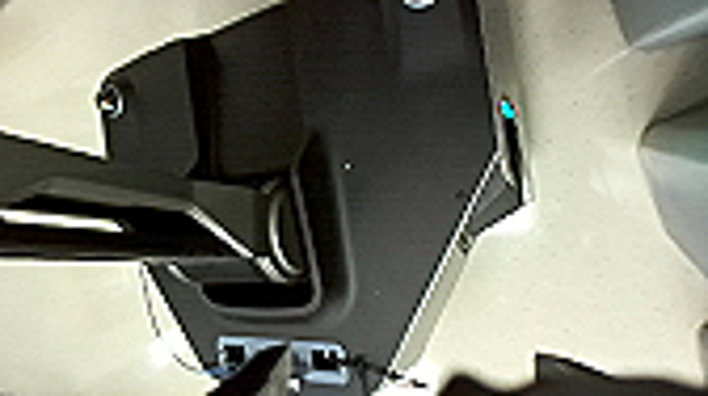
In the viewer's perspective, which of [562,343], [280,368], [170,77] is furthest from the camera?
[562,343]

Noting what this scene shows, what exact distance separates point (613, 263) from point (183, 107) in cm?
73.5

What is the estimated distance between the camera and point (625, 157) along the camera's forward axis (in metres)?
0.60

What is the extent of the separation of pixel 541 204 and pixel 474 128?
33.2 centimetres

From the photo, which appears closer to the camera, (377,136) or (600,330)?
(377,136)

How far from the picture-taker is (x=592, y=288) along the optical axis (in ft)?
2.13

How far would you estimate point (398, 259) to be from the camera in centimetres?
44.3

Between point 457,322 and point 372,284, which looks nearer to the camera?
point 372,284

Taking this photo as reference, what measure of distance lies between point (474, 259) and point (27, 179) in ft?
2.14

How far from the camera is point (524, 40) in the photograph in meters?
0.62

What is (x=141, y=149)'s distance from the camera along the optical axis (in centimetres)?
62.8

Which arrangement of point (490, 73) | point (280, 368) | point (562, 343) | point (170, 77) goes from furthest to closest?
point (562, 343)
point (170, 77)
point (490, 73)
point (280, 368)

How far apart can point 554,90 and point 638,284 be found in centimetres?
34.7

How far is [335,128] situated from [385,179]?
8.9cm

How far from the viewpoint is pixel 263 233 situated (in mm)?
411

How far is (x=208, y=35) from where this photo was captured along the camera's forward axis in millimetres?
602

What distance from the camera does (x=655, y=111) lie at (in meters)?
0.57

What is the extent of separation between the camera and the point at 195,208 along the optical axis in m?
0.36

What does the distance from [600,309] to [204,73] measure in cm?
76.1

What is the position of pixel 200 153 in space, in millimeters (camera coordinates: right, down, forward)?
(-231, -67, 576)

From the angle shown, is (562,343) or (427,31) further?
(562,343)

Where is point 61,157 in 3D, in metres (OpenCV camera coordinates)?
(-0.212, -0.029, 0.276)

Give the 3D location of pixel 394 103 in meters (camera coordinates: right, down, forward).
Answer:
(0.047, -0.108, 0.433)
